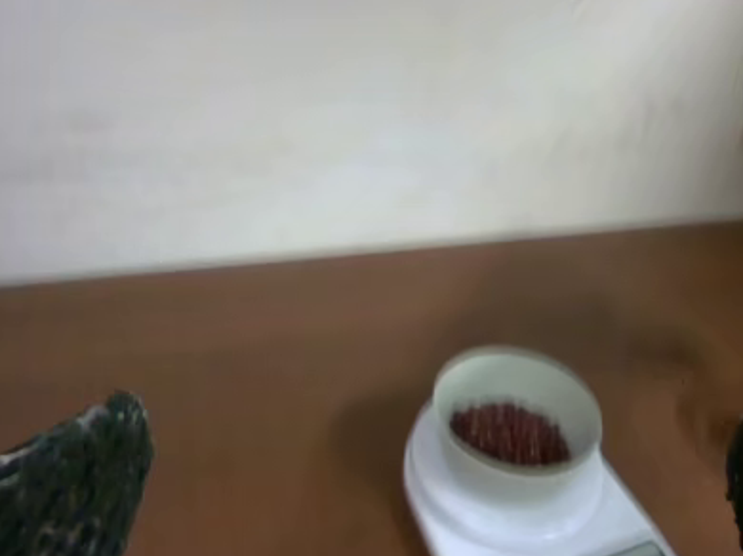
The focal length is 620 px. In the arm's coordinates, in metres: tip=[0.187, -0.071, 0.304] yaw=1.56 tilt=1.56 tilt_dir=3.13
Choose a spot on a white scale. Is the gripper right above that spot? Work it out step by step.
White scale: pixel (591, 526)
Going straight down, the gripper lands: below the image
Offset right in the image ≈ 0.129 m
Offset up in the image ≈ 0.210 m
Image right, in the arm's axes = (cos(yaw), sin(yaw)) = (cos(1.56), sin(1.56)) = (0.011, 1.000)
Image up, in the arm's axes = (-sin(yaw), cos(yaw)) = (-1.000, 0.011)
Move = offset right × image right + offset up × image up = 0.129 × (0.011, 1.000) + 0.210 × (-1.000, 0.011) = (-0.209, 0.131) m
Target = tip + move = (0.187, -0.071) + (-0.209, 0.131) = (-0.022, 0.060) m
Distance to move = √((-0.209)² + 0.131²) = 0.247 m
Lined up (within 0.02 m)? 0.247 ≥ 0.02, so no
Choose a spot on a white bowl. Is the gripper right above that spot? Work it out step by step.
White bowl: pixel (494, 374)
Going straight down, the gripper lands: below the image
Offset right in the image ≈ 0.062 m
Offset up in the image ≈ 0.310 m
Image right, in the arm's axes = (cos(yaw), sin(yaw)) = (cos(1.56), sin(1.56)) = (0.011, 1.000)
Image up, in the arm's axes = (-sin(yaw), cos(yaw)) = (-1.000, 0.011)
Move = offset right × image right + offset up × image up = 0.062 × (0.011, 1.000) + 0.310 × (-1.000, 0.011) = (-0.309, 0.065) m
Target = tip + move = (0.187, -0.071) + (-0.309, 0.065) = (-0.122, -0.006) m
Distance to move = √((-0.309)² + 0.065²) = 0.316 m
Lined up (within 0.02 m)? 0.316 ≥ 0.02, so no
